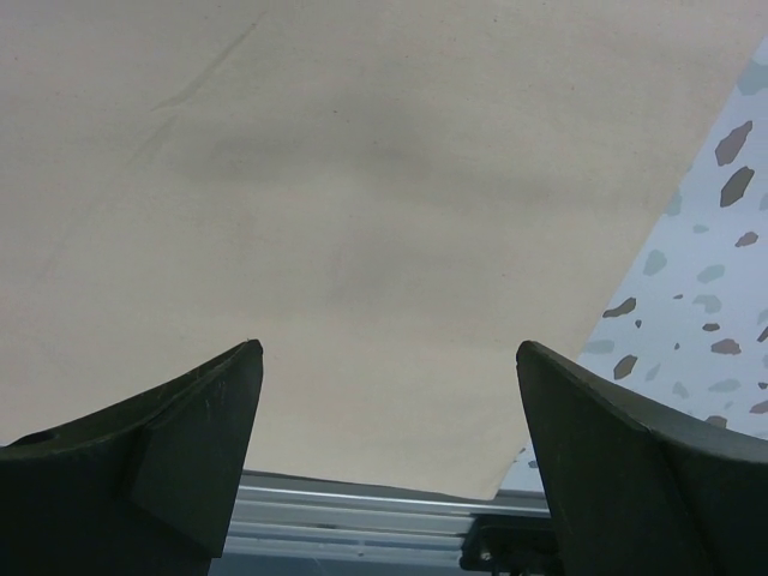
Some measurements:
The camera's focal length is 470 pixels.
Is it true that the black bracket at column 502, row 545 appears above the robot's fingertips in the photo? No.
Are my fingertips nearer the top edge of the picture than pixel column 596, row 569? Yes.
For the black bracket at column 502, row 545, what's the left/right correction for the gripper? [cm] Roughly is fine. The side-to-side move that centers the gripper on the black bracket at column 502, row 545 is 9 centimeters to the right.
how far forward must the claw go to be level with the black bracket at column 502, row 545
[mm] Along the tool axis, the black bracket at column 502, row 545 sits beyond the tool tip by 7 millimeters.
